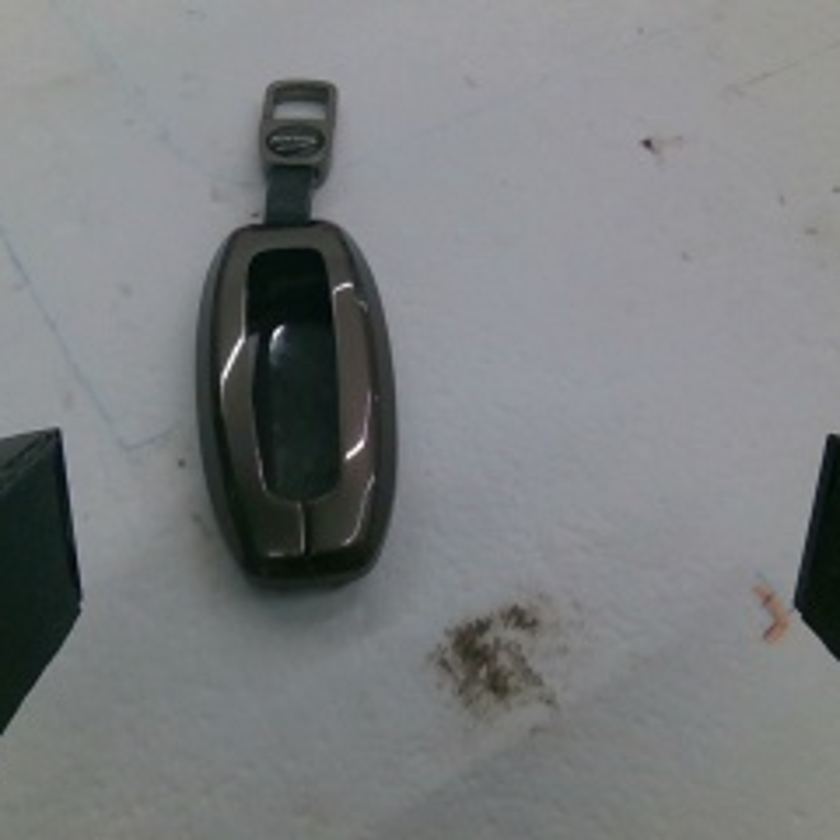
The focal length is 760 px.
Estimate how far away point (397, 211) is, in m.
0.205
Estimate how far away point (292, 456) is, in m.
0.152
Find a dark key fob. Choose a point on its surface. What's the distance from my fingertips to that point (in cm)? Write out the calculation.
Where the fingertips would meet: at (429, 463), depth ≈ 11.2 cm
Dark key fob: at (295, 393), depth ≈ 15.9 cm
Forward = object depth - fingertip depth = 15.9 - 11.2 = 4.7 cm
Right of the fingertips ≈ -2.3 cm
Down from the fingertips ≈ -1.2 cm
Distance = √(forward² + right² + down²) = √(4.7² + (-2.3)² + (-1.2)²) = 5.4 cm
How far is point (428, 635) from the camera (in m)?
0.145
